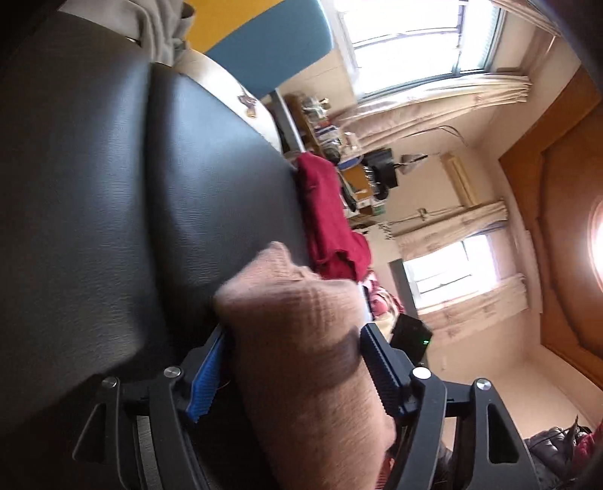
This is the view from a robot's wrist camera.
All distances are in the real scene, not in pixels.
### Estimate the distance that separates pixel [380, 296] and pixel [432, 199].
Straight-line distance, pixel [380, 296] to pixel [432, 199]: 2.08 m.

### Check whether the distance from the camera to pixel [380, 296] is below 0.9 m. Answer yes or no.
no

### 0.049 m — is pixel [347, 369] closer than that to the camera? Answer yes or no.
no

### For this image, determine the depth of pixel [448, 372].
From the lens, pixel [448, 372] is about 2.74 m away.

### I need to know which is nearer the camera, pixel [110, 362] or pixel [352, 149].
Out of pixel [110, 362] and pixel [352, 149], closest to the camera is pixel [110, 362].

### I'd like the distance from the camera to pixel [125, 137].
Along the camera's viewing axis, pixel [125, 137] is 0.10 m out.

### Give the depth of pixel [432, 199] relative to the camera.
Measured from the camera, pixel [432, 199] is 2.70 m away.

